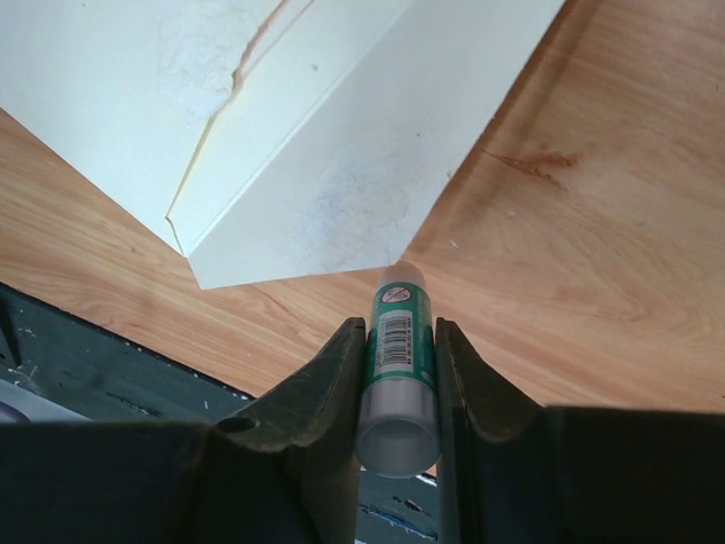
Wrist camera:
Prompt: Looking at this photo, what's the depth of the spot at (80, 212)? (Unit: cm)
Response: Estimated at 24.4 centimeters.

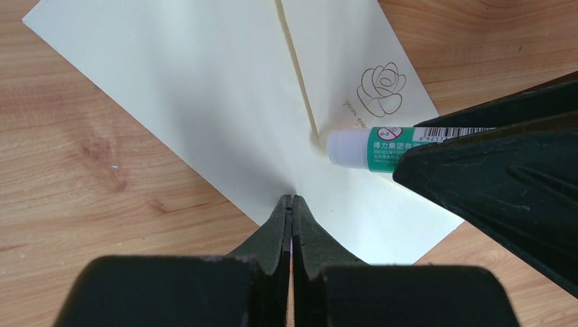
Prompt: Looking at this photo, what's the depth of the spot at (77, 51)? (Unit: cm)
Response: Estimated at 10.8 centimeters.

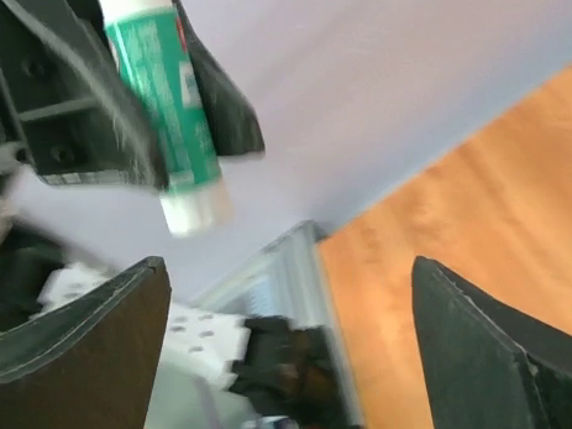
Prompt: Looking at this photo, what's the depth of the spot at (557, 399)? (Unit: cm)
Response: Estimated at 6.6 centimeters.

